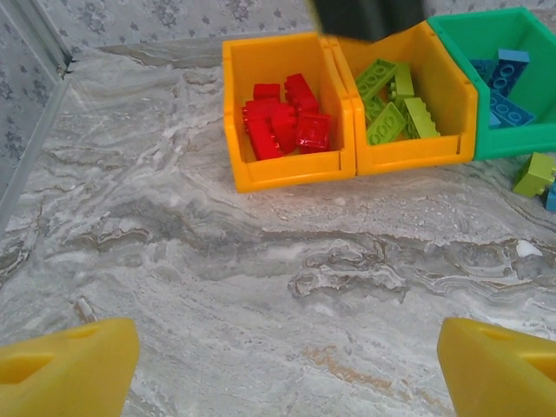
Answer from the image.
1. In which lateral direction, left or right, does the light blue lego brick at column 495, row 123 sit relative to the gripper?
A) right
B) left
A) right
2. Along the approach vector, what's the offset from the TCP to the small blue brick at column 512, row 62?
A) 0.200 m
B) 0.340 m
B) 0.340 m
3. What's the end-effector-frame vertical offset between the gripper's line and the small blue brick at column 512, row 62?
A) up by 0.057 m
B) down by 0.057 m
A) up by 0.057 m
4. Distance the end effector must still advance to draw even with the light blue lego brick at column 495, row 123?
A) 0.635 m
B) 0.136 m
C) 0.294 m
C) 0.294 m
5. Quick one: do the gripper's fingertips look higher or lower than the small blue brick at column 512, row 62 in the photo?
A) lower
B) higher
A) lower
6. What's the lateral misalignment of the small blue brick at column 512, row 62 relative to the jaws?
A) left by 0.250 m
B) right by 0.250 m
B) right by 0.250 m
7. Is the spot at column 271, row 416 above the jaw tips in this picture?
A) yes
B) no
B) no
